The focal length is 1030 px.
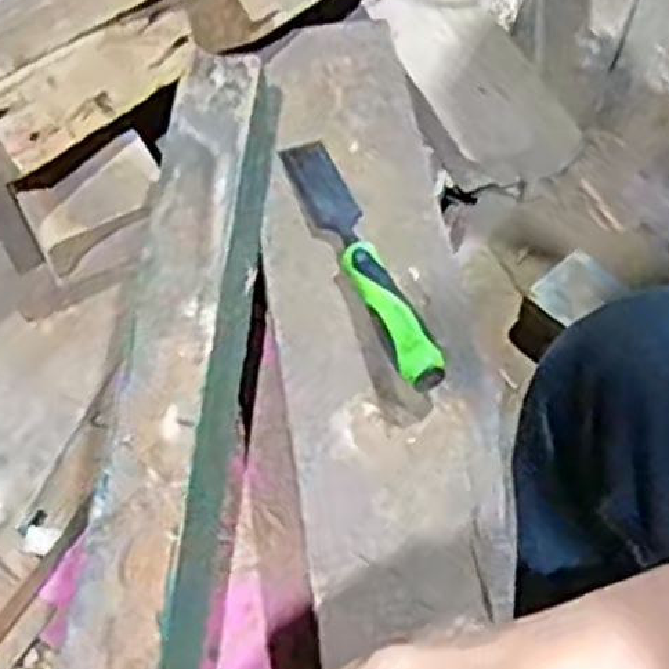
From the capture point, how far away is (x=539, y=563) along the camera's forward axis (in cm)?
44.1

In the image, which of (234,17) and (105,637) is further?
(234,17)

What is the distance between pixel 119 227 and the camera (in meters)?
0.831

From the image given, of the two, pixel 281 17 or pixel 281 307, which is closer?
pixel 281 307

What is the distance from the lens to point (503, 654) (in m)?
0.346

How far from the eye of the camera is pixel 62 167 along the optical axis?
2.833ft

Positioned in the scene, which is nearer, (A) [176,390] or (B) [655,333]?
(B) [655,333]

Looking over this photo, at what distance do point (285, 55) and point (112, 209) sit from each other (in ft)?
0.741

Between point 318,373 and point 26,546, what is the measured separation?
246mm

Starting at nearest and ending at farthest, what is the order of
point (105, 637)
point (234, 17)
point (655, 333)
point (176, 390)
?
point (655, 333), point (105, 637), point (176, 390), point (234, 17)

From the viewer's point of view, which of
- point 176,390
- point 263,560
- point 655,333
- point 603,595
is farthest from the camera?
point 263,560

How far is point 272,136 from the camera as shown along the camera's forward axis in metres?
0.852

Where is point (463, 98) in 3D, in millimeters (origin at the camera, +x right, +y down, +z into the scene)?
(117, -214, 931)

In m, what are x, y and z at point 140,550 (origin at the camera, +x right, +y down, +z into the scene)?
(-0.108, 0.120, 0.578)

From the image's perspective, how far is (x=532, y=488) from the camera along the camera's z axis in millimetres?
437

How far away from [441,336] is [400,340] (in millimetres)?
56

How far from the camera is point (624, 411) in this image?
0.390 m

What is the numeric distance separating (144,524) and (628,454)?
0.301 metres

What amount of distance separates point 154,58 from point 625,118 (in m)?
0.456

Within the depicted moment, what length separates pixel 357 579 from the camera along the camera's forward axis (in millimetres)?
654

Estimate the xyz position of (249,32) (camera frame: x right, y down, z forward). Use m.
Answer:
(-0.073, -0.259, 0.889)

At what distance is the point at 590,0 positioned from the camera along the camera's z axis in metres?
1.109

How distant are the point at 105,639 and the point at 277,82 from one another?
52.2 centimetres
